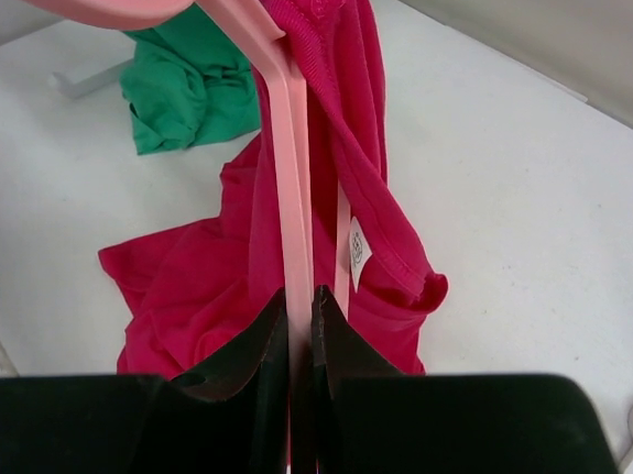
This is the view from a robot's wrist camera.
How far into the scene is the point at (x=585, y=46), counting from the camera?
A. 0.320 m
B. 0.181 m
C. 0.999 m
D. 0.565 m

D.

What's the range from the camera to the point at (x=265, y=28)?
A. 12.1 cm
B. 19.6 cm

A.

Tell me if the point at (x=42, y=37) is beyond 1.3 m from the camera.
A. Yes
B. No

B.

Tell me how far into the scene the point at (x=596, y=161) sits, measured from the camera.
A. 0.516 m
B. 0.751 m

A.

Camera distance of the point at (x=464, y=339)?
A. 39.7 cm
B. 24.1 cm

A.

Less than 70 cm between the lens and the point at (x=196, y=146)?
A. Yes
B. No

A.

